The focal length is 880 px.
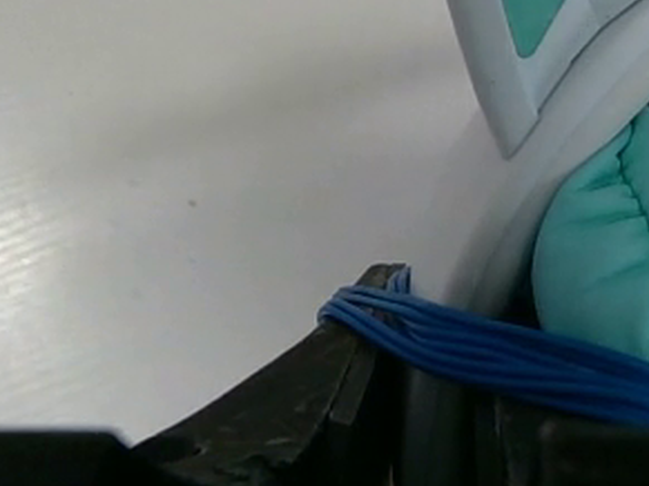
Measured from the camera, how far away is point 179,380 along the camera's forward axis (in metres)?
0.365

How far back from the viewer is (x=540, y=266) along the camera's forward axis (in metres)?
0.094

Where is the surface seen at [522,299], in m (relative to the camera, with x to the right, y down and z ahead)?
(0.023, 0.007, 0.101)

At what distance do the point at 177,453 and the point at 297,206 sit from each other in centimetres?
30.1

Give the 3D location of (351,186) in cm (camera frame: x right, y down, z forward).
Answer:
(1.2, -2.5, 38.1)

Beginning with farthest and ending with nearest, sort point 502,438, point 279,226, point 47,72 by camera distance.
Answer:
point 279,226 → point 47,72 → point 502,438

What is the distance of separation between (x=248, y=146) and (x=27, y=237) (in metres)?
0.090

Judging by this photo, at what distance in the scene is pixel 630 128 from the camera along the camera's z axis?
0.092 m

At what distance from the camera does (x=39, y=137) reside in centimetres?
35.0

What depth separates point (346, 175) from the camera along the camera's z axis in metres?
0.380

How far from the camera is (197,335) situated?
0.367 m

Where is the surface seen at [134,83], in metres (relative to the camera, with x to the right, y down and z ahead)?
(-0.073, -0.063, 0.358)

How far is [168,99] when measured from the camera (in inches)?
14.22

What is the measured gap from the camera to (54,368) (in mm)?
354

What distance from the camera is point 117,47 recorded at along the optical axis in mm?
356

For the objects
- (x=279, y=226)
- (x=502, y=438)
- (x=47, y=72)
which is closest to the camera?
(x=502, y=438)

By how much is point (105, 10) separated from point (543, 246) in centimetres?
29.6

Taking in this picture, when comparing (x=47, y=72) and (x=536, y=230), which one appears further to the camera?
(x=47, y=72)

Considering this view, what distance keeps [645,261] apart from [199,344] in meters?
0.294

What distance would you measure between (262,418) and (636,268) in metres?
0.040

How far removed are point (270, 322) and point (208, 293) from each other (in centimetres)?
2.8

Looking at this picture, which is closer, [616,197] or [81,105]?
[616,197]

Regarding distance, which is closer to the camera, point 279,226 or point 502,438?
point 502,438
